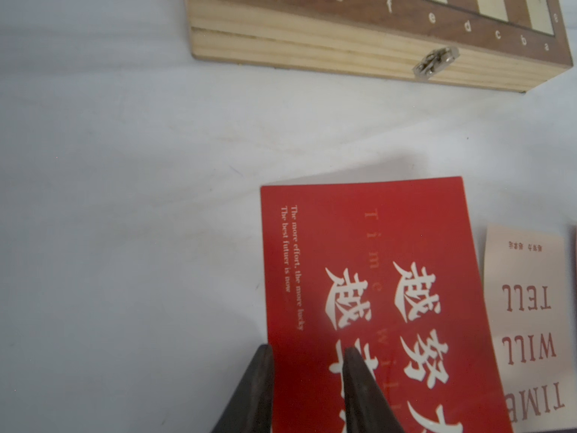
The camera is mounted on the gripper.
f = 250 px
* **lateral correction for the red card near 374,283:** right
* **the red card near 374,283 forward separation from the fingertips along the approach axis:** 0.9 in
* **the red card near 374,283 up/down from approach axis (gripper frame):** up 0.7 in
